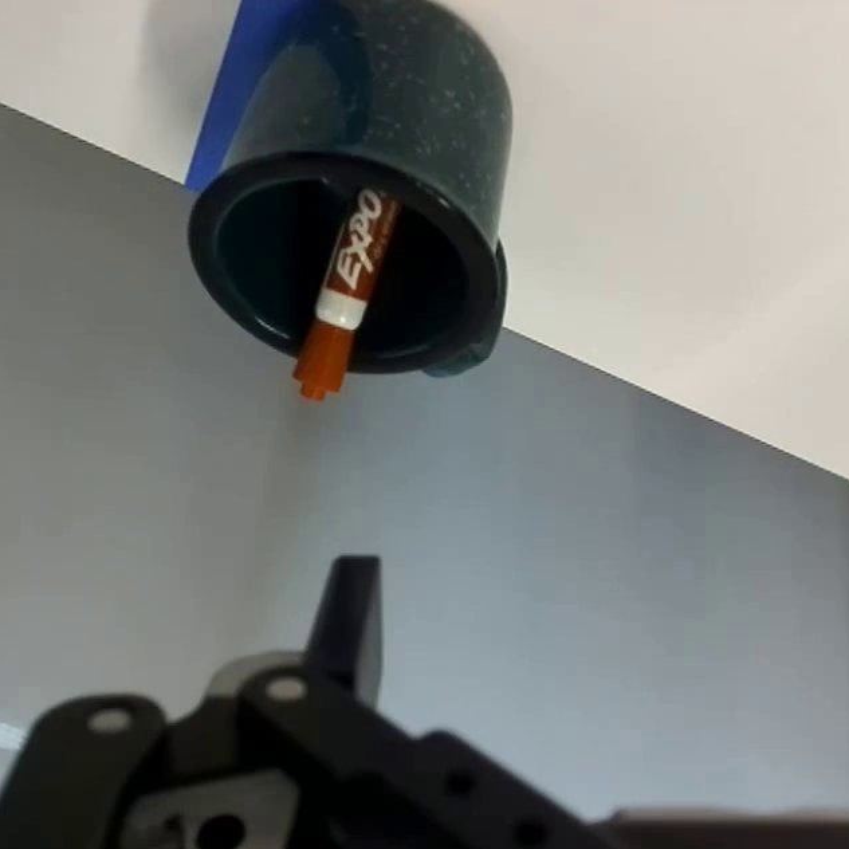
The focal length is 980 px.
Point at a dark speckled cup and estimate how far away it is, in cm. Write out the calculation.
Position in the image: (378, 111)
Opposite edges: (213, 180), (502, 189)
Span in the image = √((502 - 213)² + (189 - 180)²) = 289 px
True span ≈ 9.6 cm
Depth = focal length · true span / span in the image = 980 · 9.6 / 289 = 32.6 cm
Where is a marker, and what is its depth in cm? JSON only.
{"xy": [361, 250], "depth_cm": 35.1}
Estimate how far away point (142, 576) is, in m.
1.012
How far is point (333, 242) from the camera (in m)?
0.377
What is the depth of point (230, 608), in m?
1.041
